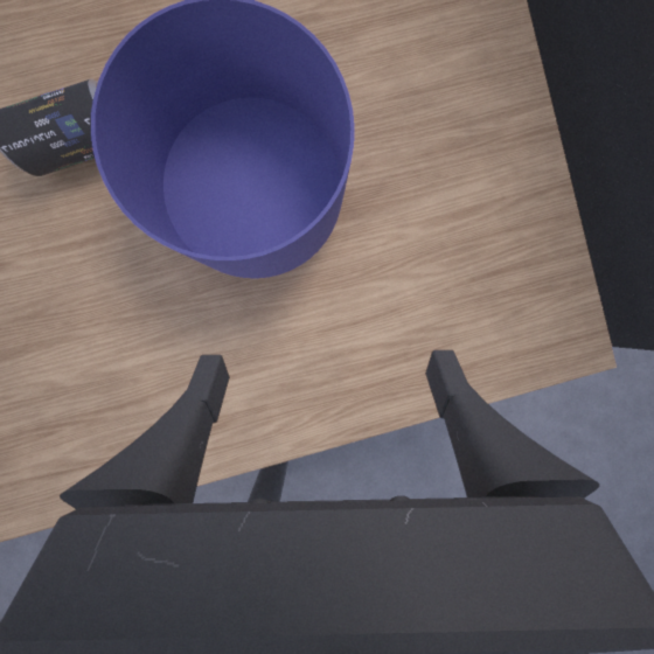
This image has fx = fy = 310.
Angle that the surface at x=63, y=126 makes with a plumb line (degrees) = 56
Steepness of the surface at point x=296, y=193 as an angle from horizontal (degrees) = 0
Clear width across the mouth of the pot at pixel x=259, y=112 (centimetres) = 22.4
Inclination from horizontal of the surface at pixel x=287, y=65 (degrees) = 90
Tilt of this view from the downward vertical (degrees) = 2
